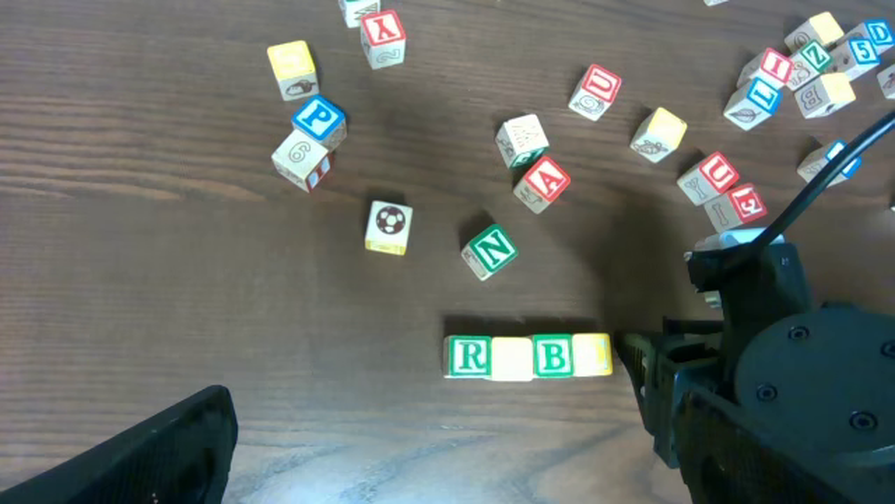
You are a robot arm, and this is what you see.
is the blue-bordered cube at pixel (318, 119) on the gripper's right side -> No.
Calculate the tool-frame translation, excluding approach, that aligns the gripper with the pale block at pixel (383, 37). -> 0.054m to the left, then 0.067m up.
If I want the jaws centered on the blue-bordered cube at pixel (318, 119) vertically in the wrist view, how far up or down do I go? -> 0.012m up.
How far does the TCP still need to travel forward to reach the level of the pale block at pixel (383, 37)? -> 0.334m.
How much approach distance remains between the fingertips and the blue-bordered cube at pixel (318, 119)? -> 0.278m.
